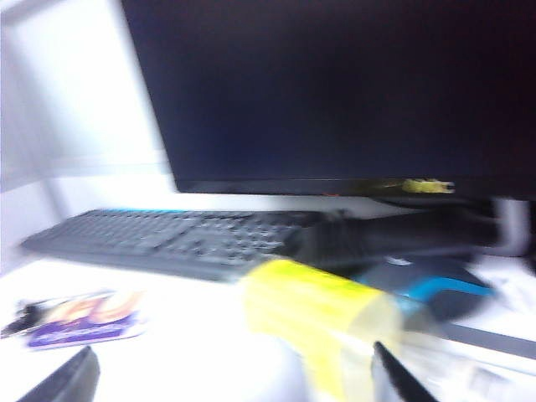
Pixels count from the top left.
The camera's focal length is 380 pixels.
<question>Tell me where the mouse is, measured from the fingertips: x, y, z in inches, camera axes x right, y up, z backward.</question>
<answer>(4.6, -0.7, -6.0)</answer>
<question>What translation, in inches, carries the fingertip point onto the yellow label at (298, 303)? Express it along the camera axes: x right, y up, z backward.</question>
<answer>(1.0, -1.0, -5.1)</answer>
